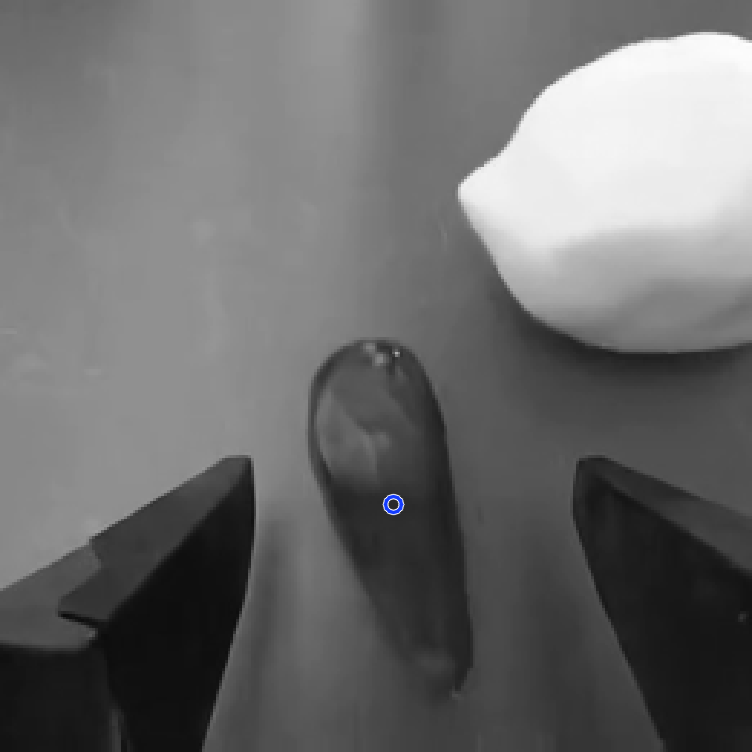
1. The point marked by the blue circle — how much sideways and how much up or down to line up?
left: 0.4 centimeters, then down: 0.0 centimeters
